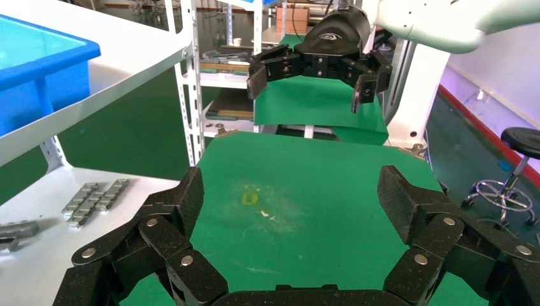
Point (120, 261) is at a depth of 95 mm.
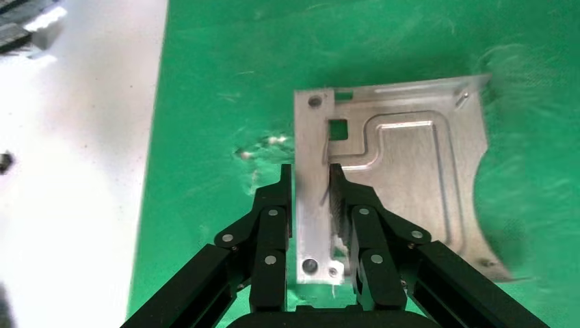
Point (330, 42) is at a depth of 205 mm.
